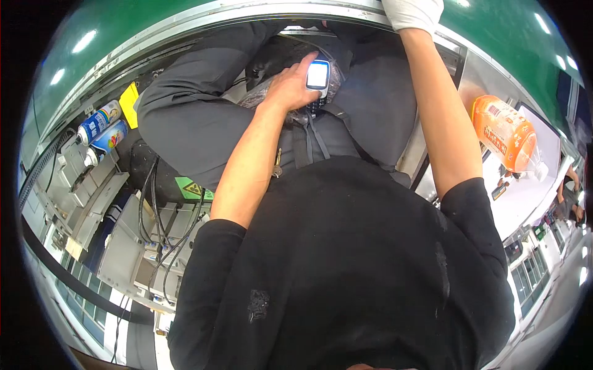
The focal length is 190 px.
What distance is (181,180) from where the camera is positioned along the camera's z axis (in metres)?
0.512

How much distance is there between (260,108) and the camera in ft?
1.023

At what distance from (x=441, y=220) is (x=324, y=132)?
0.253m

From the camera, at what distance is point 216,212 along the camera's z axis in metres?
0.254

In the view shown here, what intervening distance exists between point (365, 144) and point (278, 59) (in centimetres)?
81.2

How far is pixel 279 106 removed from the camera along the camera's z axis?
0.308m

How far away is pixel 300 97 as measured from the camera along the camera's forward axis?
1.069 ft

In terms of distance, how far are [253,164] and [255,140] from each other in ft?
0.135

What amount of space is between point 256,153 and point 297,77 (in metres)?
0.169

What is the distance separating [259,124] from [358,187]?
0.188 metres

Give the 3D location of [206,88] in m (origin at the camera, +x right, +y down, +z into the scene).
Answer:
(-0.186, -0.174, 0.274)

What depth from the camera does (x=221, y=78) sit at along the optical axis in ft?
0.947

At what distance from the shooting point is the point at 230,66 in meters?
0.285

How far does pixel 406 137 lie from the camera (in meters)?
0.360

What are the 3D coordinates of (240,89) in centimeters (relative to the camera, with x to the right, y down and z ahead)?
(-29.4, -40.6, 69.4)

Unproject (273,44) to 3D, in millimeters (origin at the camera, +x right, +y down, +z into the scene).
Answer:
(-192, -743, 787)

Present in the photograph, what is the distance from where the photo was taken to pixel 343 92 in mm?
344
